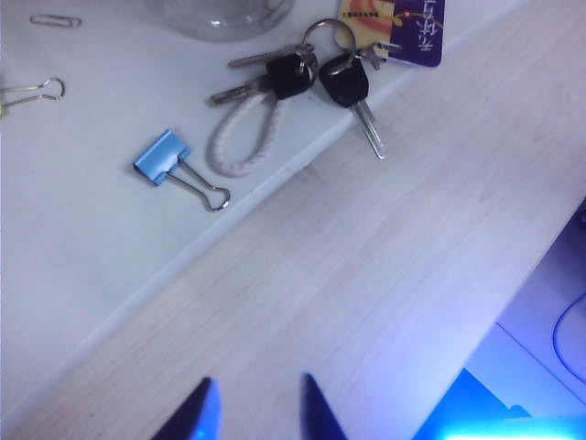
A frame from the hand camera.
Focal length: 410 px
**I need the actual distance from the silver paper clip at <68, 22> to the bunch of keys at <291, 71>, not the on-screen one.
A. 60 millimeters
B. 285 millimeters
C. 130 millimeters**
C. 130 millimeters

